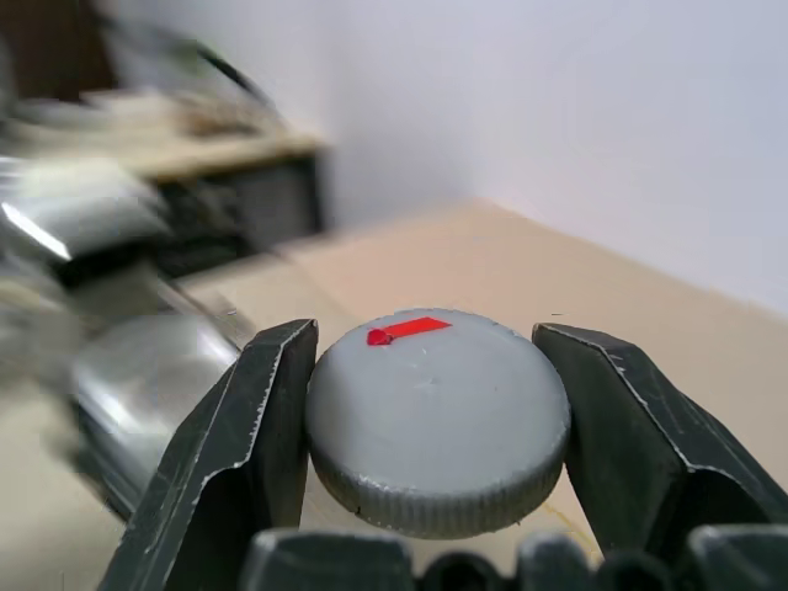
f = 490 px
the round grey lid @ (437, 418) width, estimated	4 cm
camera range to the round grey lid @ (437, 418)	8 cm
